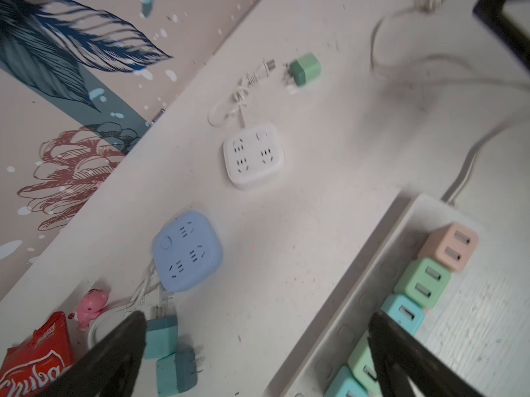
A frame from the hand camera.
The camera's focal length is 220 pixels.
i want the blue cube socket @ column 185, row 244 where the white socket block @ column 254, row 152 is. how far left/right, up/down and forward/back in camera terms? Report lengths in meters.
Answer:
Right by 0.105 m / up by 0.137 m / forward by 0.024 m
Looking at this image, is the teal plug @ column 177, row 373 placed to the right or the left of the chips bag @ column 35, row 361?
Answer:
Right
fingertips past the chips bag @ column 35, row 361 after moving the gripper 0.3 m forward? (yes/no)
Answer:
Yes
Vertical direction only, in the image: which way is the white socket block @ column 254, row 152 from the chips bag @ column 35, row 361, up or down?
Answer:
Up
